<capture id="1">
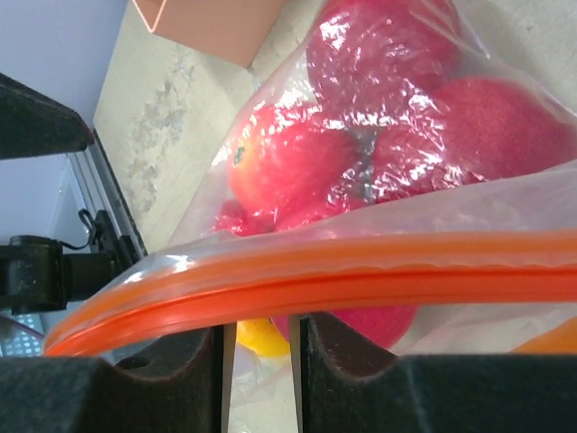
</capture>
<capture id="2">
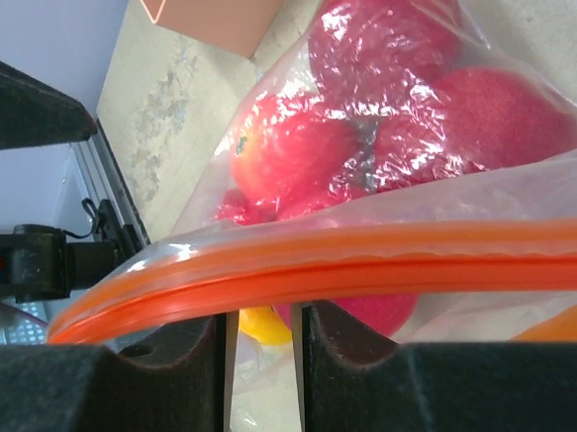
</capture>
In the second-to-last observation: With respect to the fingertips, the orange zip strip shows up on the right side of the frame.
